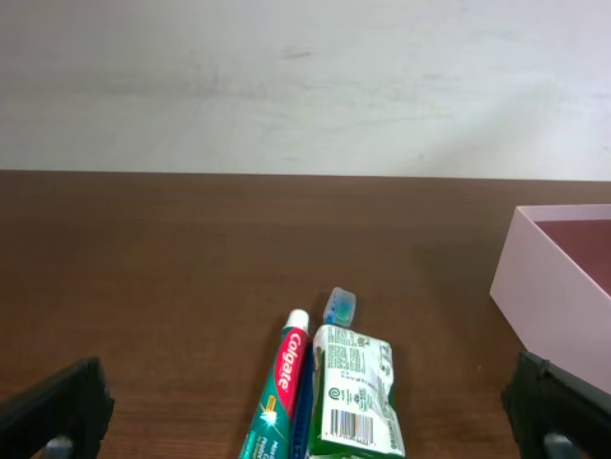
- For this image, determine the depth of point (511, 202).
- Depth: 55.3 centimeters.
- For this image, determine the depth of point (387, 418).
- Depth: 24.0 centimeters.
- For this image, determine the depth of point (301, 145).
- Depth: 60.4 centimeters.
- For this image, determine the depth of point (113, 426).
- Depth: 26.6 centimeters.
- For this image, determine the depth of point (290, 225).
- Depth: 49.4 centimeters.
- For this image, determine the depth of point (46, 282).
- Depth: 39.5 centimeters.
